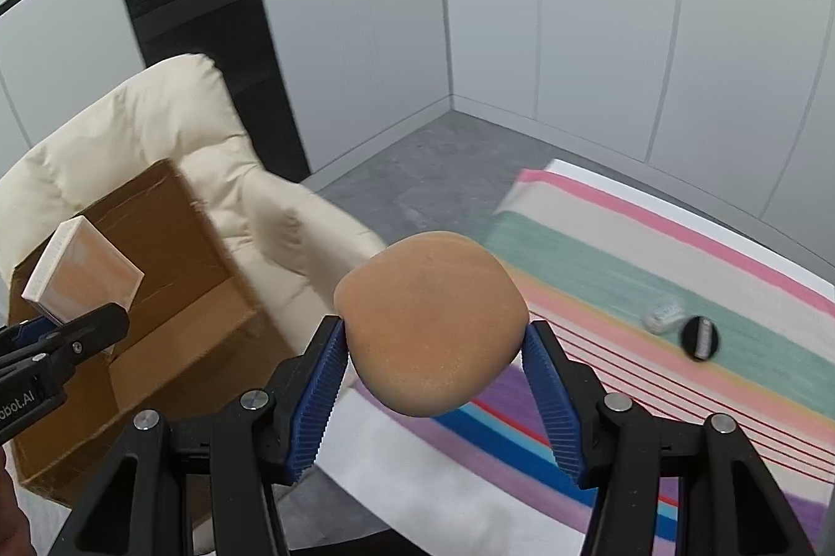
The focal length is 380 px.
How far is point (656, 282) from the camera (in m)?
0.403
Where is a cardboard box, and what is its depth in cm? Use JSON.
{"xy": [200, 303], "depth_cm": 48.0}
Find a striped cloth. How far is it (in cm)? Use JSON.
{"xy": [590, 258], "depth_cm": 44.2}
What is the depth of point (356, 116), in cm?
133.0
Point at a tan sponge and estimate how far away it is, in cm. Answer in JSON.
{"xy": [434, 314], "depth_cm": 11.4}
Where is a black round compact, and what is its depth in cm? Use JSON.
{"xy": [700, 336], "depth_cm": 32.7}
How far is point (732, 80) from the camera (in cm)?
78.8
